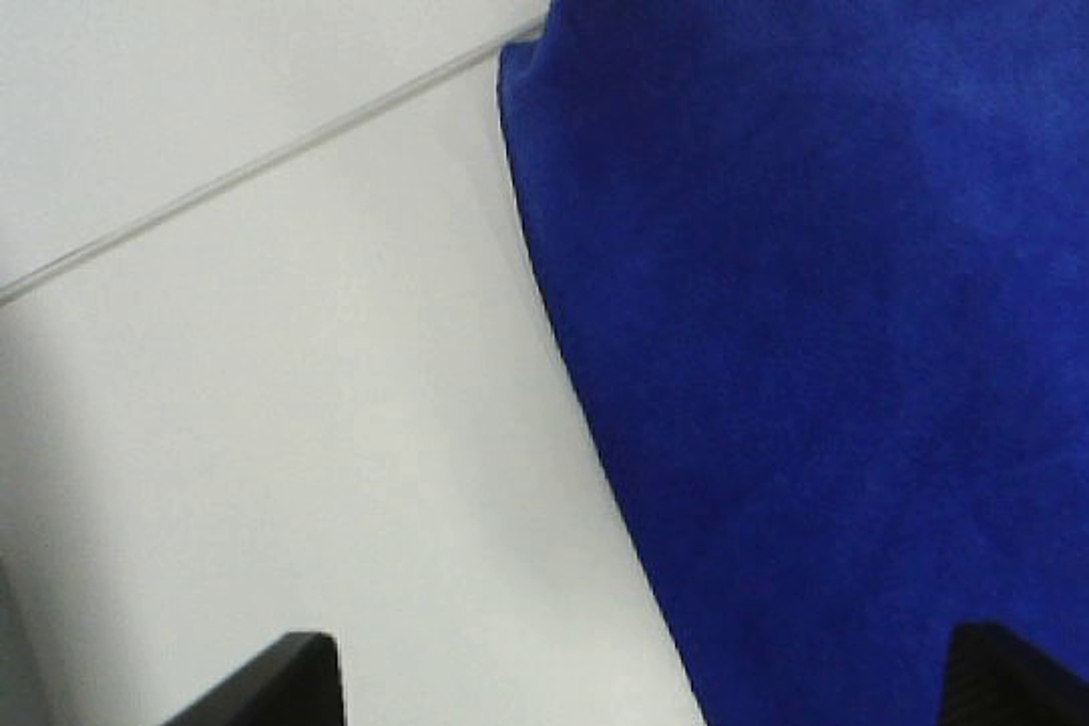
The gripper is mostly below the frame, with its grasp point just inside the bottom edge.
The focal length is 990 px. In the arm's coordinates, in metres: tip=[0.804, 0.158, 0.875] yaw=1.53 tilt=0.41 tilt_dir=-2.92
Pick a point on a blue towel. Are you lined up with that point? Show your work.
Blue towel: pixel (913, 280)
Where the gripper would land: (688, 574)
Error right in the picture ≈ 0.058 m
Error up in the picture ≈ 0.079 m
Picture right, in the arm's axes = (cos(yaw), sin(yaw)) = (cos(1.53), sin(1.53)) = (0.041, 0.999)
Picture up, in the arm's axes = (-sin(yaw), cos(yaw)) = (-0.999, 0.041)
Move = error right × picture right + error up × picture up = 0.058 × (0.041, 0.999) + 0.079 × (-0.999, 0.041) = (-0.077, 0.061) m
Target = tip + move = (0.804, 0.158) + (-0.077, 0.061) = (0.727, 0.219) m
Distance to move = √((-0.077)² + 0.061²) = 0.098 m
Lined up (within 0.02 m)? 0.098 ≥ 0.02, so no
